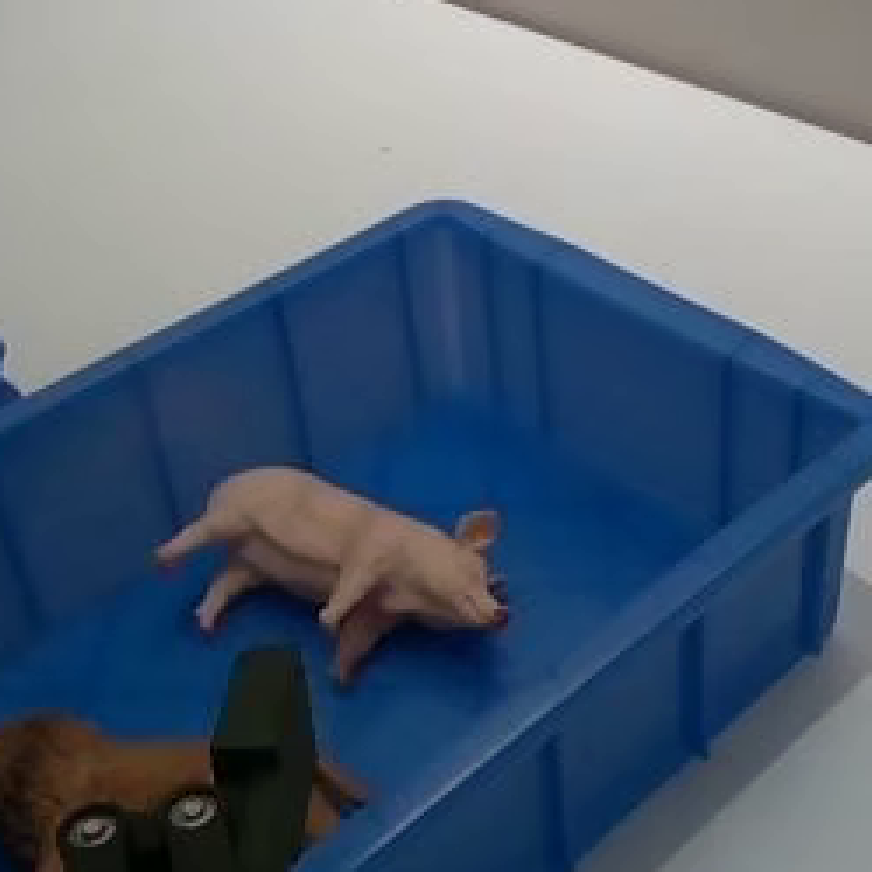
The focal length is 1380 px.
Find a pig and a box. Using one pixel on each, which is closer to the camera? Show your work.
Pig: pixel (295, 534), depth ≈ 37.4 cm
Box: pixel (450, 365), depth ≈ 46.1 cm
Comparison: 37.4 < 46.1
Closer to the camera: pig
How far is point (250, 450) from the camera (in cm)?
41.3
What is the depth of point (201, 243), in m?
0.577
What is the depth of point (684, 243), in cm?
55.5
